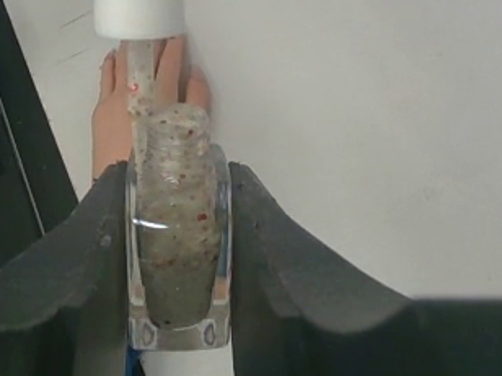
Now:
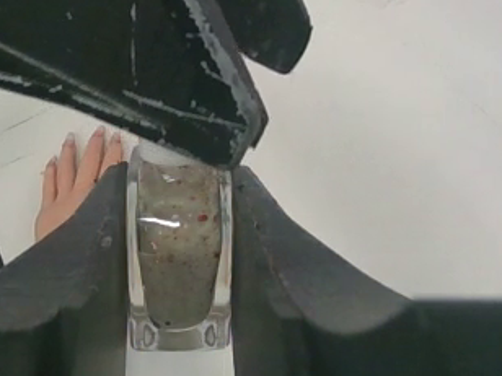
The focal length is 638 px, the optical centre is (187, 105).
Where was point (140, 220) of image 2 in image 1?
moved
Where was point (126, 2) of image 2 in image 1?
moved
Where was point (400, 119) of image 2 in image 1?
out of view
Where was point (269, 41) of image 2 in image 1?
moved
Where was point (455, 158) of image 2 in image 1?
out of view
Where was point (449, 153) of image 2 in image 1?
out of view
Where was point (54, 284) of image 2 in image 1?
on the gripper
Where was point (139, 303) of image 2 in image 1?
moved
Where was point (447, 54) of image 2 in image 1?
out of view
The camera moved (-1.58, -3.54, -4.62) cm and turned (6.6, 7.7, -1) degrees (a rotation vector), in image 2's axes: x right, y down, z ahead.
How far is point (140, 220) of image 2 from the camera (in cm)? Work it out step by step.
In image 1: it moved, so can't triangulate
Depth ≈ 11.9 cm
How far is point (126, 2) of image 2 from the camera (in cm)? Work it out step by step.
In image 1: it moved, so can't triangulate
Depth ≈ 9.8 cm
